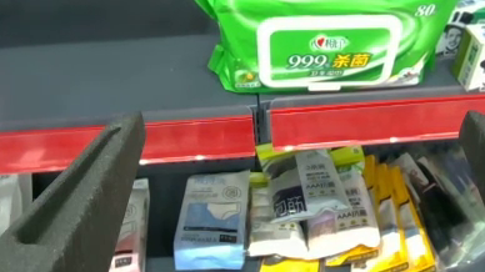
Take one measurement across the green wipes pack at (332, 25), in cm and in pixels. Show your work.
Real size ≈ 15.3 cm
Edge pixels: (220, 28), (445, 23)
Size in pixels = sqrt((445 - 220)^2 + (28 - 23)^2) = 225 px
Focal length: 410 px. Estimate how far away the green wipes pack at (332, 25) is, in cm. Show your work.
Distance = focal length * real size / size in pixels = 410 * 15.3 / 225 = 27.9 cm
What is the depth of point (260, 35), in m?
0.283
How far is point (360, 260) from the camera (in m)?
0.655
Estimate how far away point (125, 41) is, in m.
0.434
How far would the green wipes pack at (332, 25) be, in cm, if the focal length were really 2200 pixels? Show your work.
Distance = focal length * real size / size in pixels = 2200 * 15.3 / 225 = 149.6 cm
